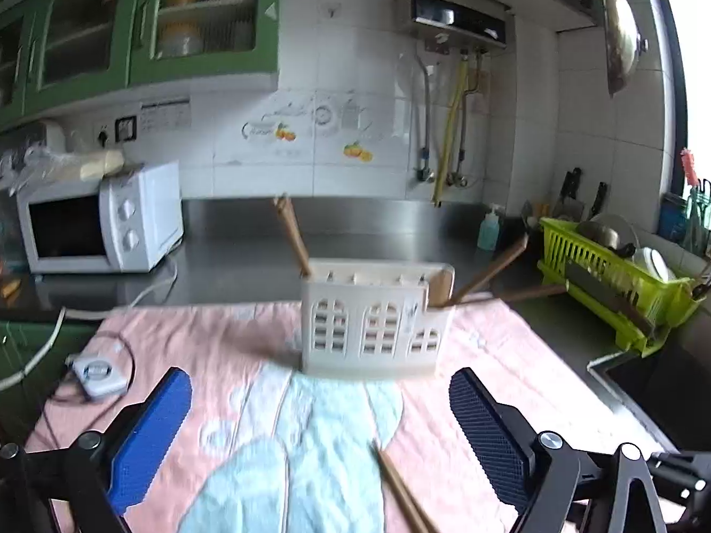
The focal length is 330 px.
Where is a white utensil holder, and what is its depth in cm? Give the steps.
Pixel: (369, 324)
Opposite edges: (301, 317), (449, 323)
Size in the image = √((449 - 301)² + (323 - 317)²) = 148 px
Real size ≈ 18.8 cm
Depth = focal length · real size / size in the image = 330 · 18.8 / 148 = 41.9 cm
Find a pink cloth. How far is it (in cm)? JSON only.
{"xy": [220, 346], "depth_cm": 48.0}
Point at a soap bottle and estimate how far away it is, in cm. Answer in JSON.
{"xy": [490, 228], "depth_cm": 100.2}
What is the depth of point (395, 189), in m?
1.111
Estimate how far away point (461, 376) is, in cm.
10.3
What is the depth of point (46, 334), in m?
0.559
